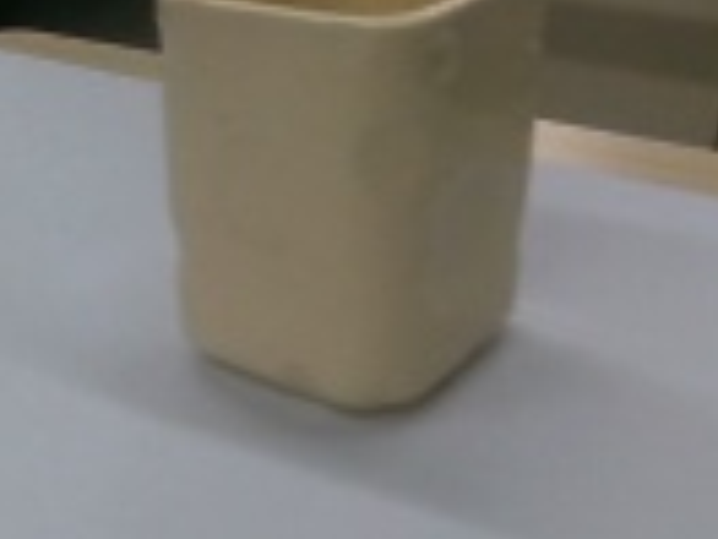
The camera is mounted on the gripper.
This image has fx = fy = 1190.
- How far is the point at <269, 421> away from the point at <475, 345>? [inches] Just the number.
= 2.5
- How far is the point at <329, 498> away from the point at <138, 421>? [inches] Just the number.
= 2.5
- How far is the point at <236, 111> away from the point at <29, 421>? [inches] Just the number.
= 4.1
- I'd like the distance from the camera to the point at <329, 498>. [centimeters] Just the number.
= 29.2
